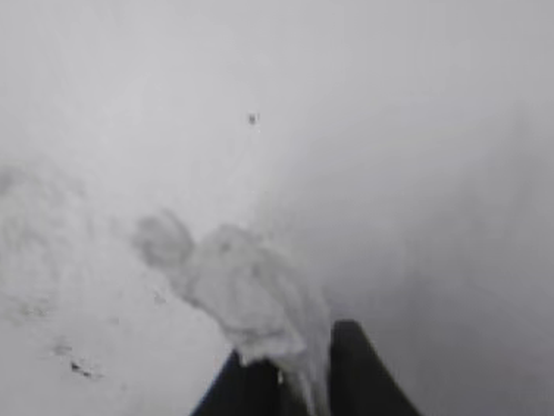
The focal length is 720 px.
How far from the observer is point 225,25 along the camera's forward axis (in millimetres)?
148

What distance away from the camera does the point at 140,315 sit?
15.3cm

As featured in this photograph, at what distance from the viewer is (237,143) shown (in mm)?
151

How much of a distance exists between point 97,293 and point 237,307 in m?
0.040

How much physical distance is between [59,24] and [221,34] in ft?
0.105

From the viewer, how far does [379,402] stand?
91 mm

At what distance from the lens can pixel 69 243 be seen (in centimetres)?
15.3

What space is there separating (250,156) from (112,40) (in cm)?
3.6

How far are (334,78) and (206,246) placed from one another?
0.143 feet

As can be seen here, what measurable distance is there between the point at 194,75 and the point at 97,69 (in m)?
0.019

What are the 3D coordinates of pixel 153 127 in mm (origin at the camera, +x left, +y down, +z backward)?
(25, -17, -150)

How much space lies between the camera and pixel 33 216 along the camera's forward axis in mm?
152

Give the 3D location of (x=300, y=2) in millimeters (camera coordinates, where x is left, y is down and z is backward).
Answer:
(-5, -42, -148)

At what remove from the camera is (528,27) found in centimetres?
14.8

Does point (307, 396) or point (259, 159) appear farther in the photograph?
point (259, 159)

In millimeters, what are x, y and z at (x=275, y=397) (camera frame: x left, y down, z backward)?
(0, 27, -101)

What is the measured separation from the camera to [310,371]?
121 millimetres

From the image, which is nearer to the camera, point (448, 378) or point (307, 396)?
point (307, 396)

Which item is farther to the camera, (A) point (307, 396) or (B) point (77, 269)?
(B) point (77, 269)

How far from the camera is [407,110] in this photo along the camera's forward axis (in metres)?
0.150

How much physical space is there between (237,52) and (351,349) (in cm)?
7.1
